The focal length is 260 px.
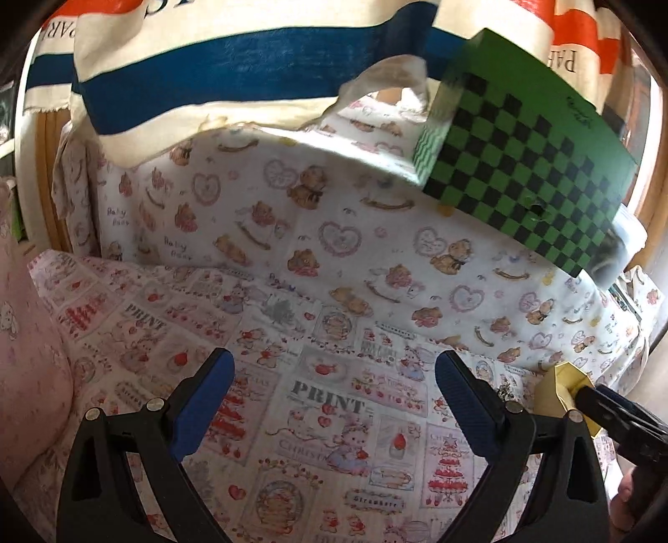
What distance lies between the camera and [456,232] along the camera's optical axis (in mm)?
185

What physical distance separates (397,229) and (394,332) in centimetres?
10.5

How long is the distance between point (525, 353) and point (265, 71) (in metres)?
0.388

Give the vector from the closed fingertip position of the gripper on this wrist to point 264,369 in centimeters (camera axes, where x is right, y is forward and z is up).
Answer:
(-5.0, 4.7, -3.2)

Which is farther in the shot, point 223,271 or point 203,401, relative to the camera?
point 223,271

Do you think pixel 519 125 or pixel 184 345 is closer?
pixel 519 125

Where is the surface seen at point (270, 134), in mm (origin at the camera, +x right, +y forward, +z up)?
(-50, 179, 116)

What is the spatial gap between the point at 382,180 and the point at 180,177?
0.614 ft

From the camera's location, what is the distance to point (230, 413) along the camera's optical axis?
14.5cm

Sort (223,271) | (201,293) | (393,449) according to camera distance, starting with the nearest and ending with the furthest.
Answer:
(393,449), (201,293), (223,271)

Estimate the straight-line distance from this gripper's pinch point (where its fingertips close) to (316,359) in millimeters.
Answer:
75

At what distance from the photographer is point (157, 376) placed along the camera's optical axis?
147 millimetres

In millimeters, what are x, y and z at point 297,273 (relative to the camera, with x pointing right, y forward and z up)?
(-32, 241, 5)

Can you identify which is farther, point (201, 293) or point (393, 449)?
point (201, 293)

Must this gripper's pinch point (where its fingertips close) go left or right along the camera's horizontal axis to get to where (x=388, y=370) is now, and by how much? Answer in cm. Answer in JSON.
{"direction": "right", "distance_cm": 4.9}

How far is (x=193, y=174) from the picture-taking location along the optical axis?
0.200 m

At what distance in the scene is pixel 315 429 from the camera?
151 millimetres

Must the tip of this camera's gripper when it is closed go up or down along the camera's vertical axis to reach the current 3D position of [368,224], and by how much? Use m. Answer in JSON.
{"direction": "up", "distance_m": 0.078}

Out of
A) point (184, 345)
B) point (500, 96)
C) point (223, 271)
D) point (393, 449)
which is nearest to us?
point (500, 96)

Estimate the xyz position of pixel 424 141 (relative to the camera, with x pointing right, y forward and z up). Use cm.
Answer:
(8.3, 19.5, 12.3)

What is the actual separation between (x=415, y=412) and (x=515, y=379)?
6.49 inches

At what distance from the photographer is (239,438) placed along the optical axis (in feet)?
0.435

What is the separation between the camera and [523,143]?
114 mm

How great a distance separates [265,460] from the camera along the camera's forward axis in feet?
0.412

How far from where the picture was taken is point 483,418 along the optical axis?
0.064 metres

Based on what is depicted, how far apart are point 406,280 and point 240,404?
0.169 m

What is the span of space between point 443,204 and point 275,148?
137mm
